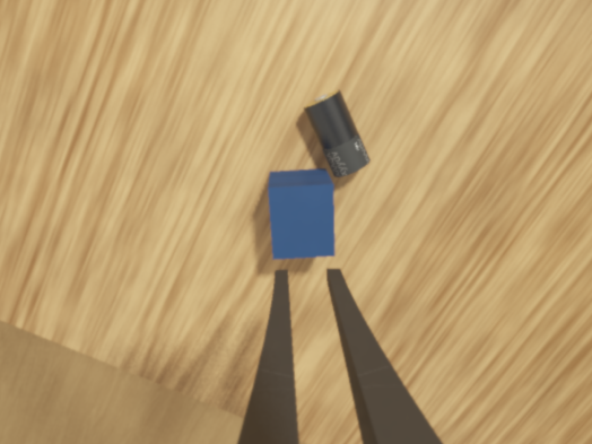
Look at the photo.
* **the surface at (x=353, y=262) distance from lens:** 31.5 centimetres
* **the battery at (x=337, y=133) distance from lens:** 25.7 centimetres
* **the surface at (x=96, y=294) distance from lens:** 31.6 centimetres
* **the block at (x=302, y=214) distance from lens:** 25.3 centimetres
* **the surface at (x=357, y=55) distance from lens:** 26.6 centimetres
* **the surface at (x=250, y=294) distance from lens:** 32.1 centimetres
